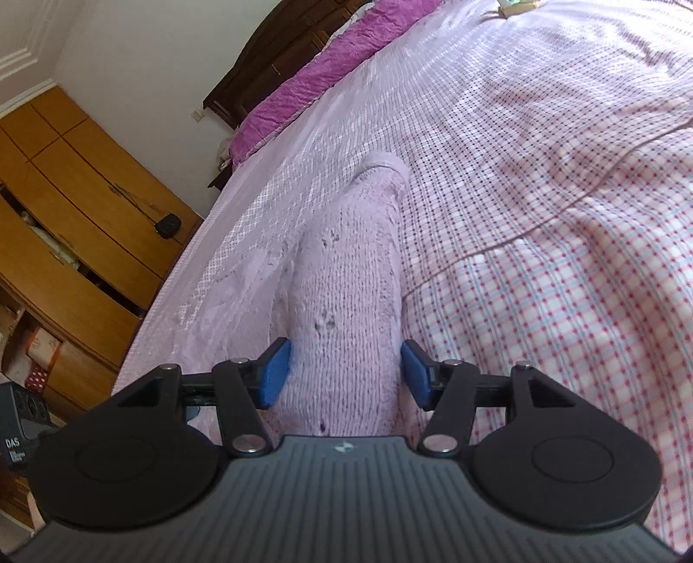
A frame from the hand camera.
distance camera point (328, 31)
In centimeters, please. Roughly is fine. 163 centimeters
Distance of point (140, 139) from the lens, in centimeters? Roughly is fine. 220 centimeters
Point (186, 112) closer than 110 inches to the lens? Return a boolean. True
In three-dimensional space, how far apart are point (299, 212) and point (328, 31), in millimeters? 1855 millimeters
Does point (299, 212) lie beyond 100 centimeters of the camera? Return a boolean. False
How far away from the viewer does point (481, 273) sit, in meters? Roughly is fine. 0.18 meters
